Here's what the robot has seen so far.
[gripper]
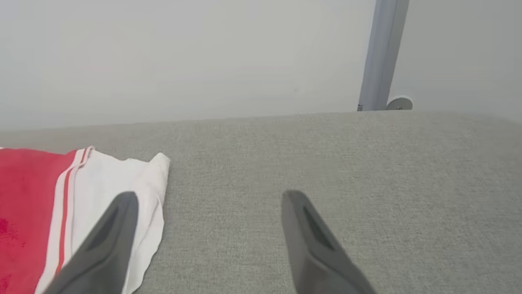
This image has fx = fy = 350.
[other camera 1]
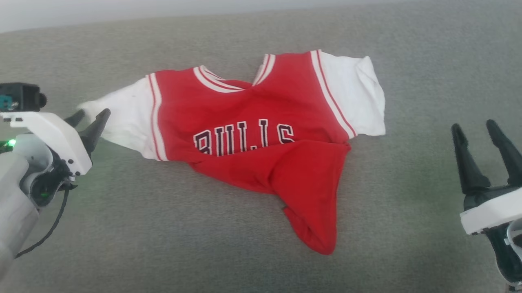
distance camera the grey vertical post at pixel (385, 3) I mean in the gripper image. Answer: 515 mm.
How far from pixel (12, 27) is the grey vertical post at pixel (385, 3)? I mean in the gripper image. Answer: 506 mm.
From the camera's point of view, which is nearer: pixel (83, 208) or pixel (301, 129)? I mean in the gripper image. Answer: Pixel (83, 208).
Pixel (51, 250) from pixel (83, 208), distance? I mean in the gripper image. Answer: 40 mm.
